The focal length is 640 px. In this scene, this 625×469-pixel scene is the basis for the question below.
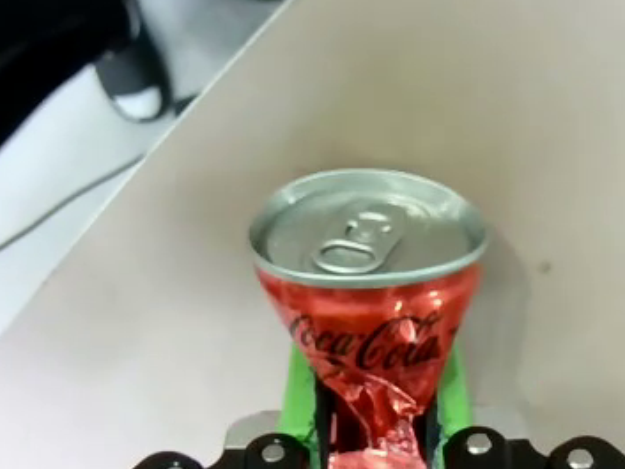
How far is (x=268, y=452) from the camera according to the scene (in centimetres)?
10.4

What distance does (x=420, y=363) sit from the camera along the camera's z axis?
11.6 centimetres

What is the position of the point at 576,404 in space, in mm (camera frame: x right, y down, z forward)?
(81, 53, 184)

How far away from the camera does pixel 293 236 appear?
13.1cm

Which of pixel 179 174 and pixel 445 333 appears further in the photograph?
pixel 179 174

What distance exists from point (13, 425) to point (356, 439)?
14.9cm

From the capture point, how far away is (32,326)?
0.618 feet

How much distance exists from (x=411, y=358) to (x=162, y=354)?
0.097m

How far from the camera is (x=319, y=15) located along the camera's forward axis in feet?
0.469

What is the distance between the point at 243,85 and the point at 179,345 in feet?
0.260

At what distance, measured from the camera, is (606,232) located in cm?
15.9

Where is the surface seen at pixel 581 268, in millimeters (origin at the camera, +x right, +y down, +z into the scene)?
(72, 9, 164)

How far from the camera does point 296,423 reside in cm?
11.4

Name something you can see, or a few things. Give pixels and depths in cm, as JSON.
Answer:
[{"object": "dented red drink can", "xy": [369, 303], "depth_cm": 11.3}]

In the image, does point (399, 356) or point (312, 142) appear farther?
point (312, 142)

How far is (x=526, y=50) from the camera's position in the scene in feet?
0.466

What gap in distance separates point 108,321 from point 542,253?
0.124 m

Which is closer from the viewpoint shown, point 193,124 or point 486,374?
point 193,124
